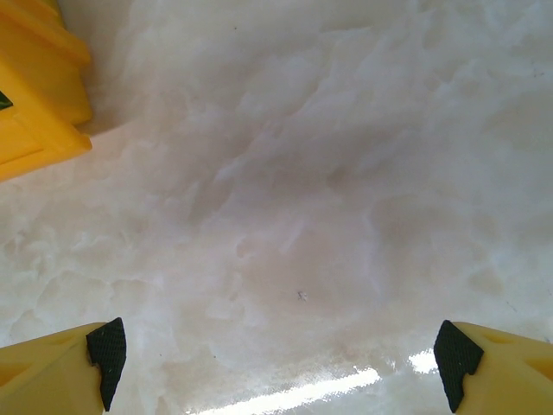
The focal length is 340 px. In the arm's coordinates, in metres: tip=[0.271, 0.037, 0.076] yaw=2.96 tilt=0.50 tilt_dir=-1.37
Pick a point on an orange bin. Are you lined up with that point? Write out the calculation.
Orange bin: at (43, 60)
Where the gripper would land: (306, 286)
Gap right in the image ≈ -0.112 m
Gap up in the image ≈ 0.104 m
Image right, in the arm's axes = (cos(yaw), sin(yaw)) = (cos(2.96), sin(2.96)) = (-0.984, 0.181)
Image up, in the arm's axes = (-sin(yaw), cos(yaw)) = (-0.181, -0.984)
Move = gap right * image right + gap up * image up = -0.112 * (-0.984, 0.181) + 0.104 * (-0.181, -0.984) = (0.091, -0.123) m
Goal = tip + move = (0.271, 0.037) + (0.091, -0.123) = (0.362, -0.086) m
Distance to move = sqrt(0.091^2 + (-0.123)^2) = 0.153 m
Lined up (within 0.02 m)? 0.153 >= 0.02, so no
